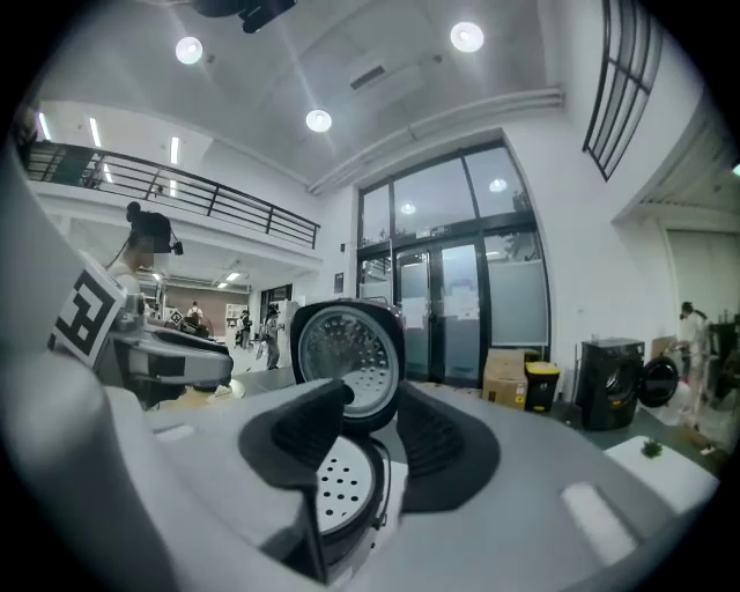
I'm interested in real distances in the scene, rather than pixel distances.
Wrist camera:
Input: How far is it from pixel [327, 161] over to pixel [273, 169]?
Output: Close to 138.4 cm.
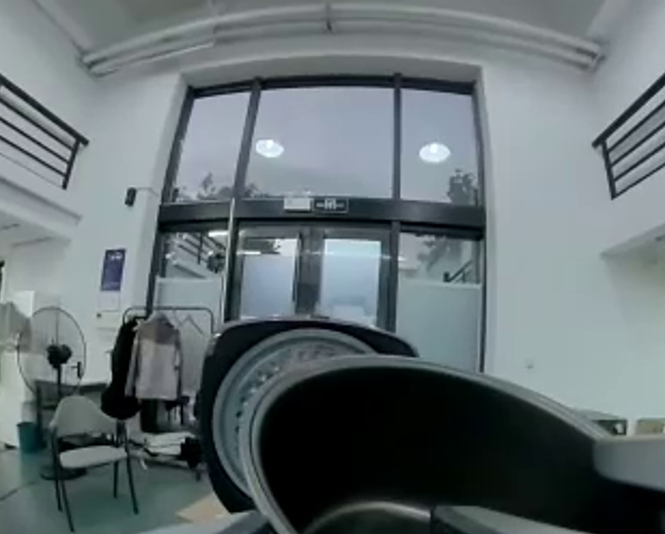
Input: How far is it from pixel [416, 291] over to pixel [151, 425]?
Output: Close to 315.7 cm.
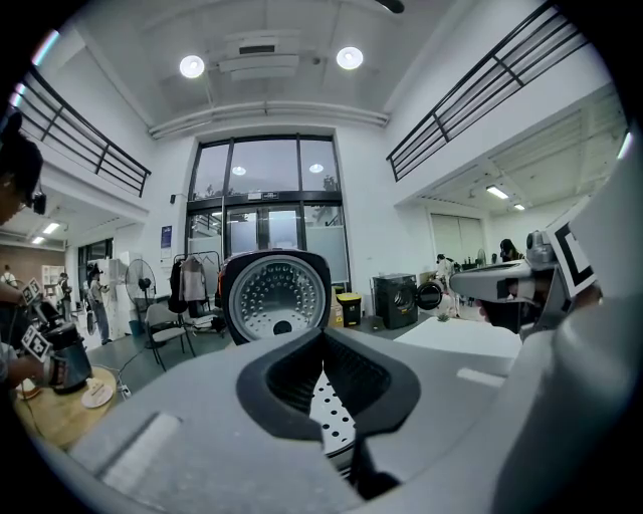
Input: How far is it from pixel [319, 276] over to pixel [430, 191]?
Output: Close to 390.0 cm.
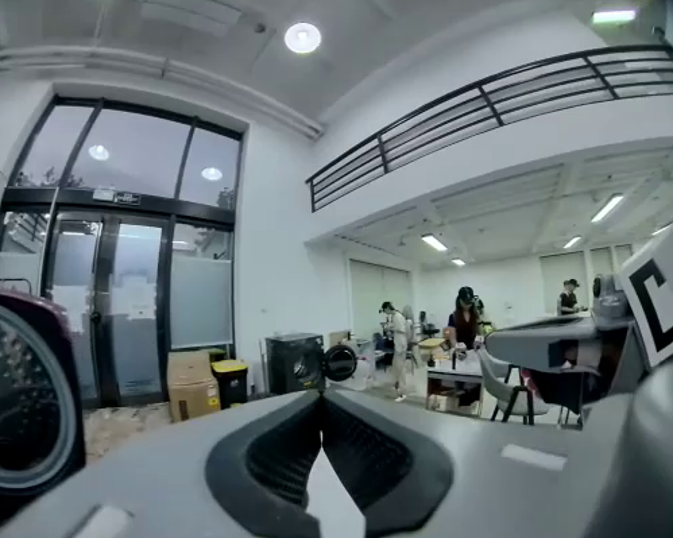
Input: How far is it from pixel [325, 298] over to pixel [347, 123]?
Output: Close to 328.7 cm.
